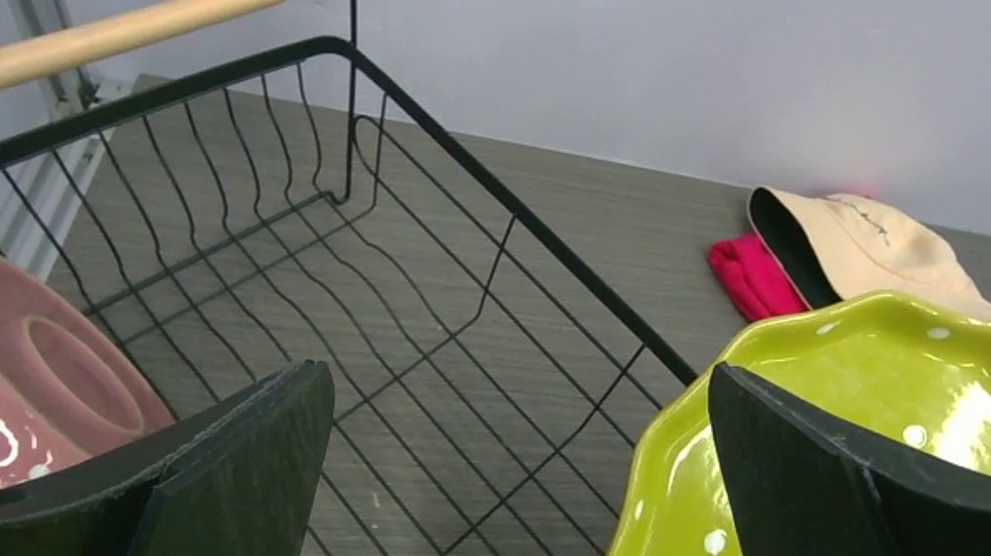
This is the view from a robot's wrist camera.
- Please report the distance between the fingertips and the green plate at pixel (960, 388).
Options: 17.5 centimetres | 34.6 centimetres
- 17.5 centimetres
- The wooden handle is on the left or the right of the end effector?
Options: left | right
- left
- How far should the end effector advance along its axis to be level with the wooden handle?
Options: 35.1 centimetres | 23.7 centimetres
- 23.7 centimetres
